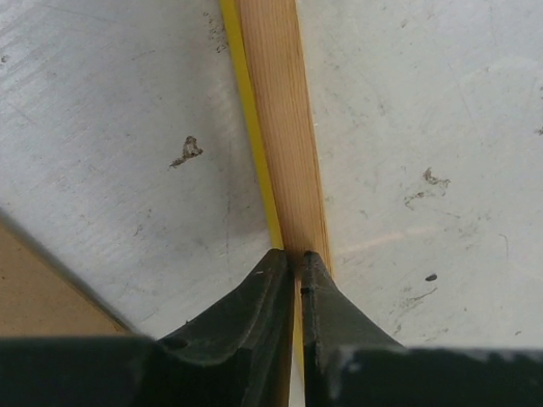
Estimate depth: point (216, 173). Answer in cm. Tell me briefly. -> The z-distance from the camera to point (216, 173) is 14.9 cm.
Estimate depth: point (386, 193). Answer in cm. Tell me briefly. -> The z-distance from the camera to point (386, 193) is 17.3 cm.
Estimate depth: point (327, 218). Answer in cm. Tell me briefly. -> The z-distance from the camera to point (327, 218) is 17.0 cm.
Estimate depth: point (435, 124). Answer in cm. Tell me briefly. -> The z-distance from the camera to point (435, 124) is 16.4 cm.
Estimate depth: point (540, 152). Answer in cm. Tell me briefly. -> The z-distance from the camera to point (540, 152) is 18.6 cm.
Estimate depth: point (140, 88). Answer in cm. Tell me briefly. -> The z-distance from the camera to point (140, 88) is 13.1 cm.
